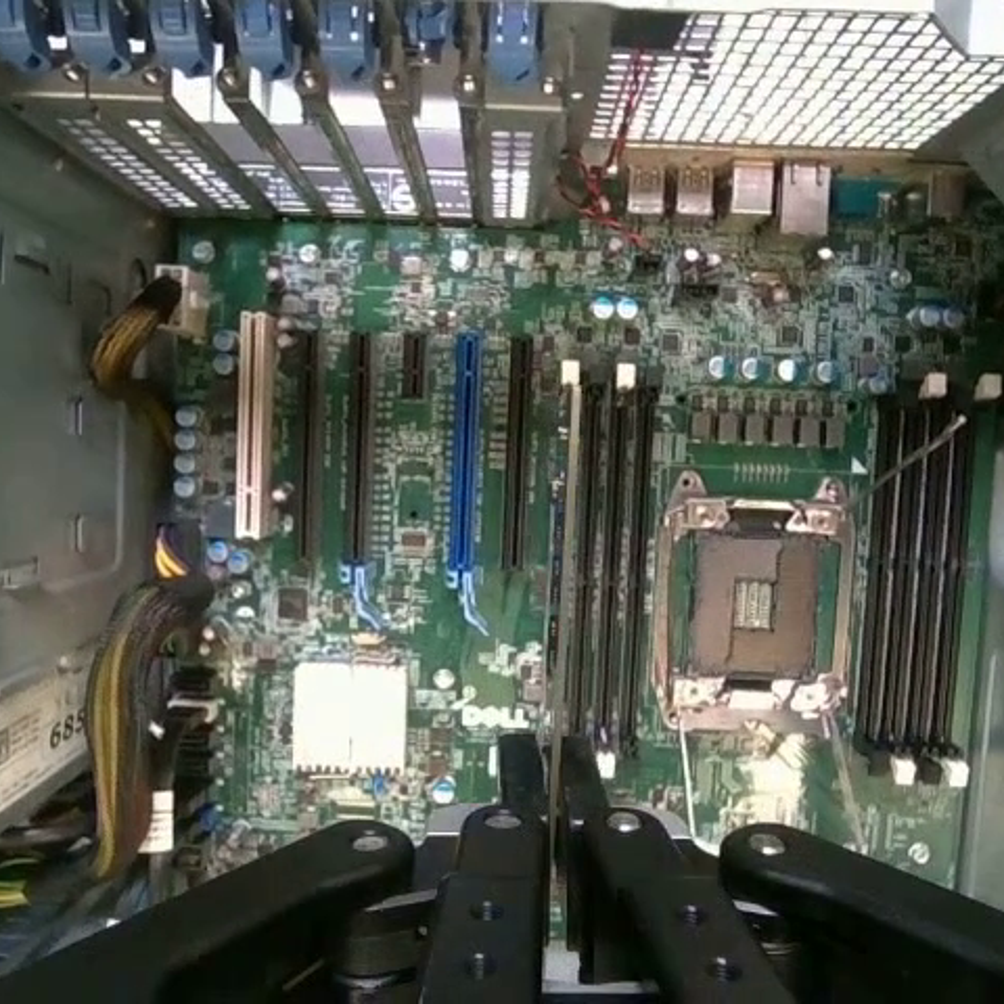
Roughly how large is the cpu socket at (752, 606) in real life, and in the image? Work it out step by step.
Real size ~ 8.7 cm
Endpoints: (747, 721), (757, 499)
Size in the image = sqrt((757 - 747)**2 + (721 - 499)**2) = 222 px
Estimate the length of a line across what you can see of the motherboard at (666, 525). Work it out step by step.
Real size ~ 32.0 cm
Endpoints: (173, 514), (984, 533)
Size in the image = sqrt((984 - 173)**2 + (533 - 514)**2) = 811 px
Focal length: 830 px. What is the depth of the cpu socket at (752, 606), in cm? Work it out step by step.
Depth = focal length * real size / size in the image = 830 * 8.7 / 222 = 32.5 cm
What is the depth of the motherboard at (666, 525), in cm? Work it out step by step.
Depth = focal length * real size / size in the image = 830 * 32.0 / 811 = 32.7 cm
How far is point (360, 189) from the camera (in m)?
0.28
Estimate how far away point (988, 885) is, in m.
0.31
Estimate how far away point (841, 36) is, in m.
0.20
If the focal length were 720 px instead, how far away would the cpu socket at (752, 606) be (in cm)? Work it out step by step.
Depth = focal length * real size / size in the image = 720 * 8.7 / 222 = 28.2 cm
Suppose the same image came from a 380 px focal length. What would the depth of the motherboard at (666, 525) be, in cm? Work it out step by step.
Depth = focal length * real size / size in the image = 380 * 32.0 / 811 = 15.0 cm
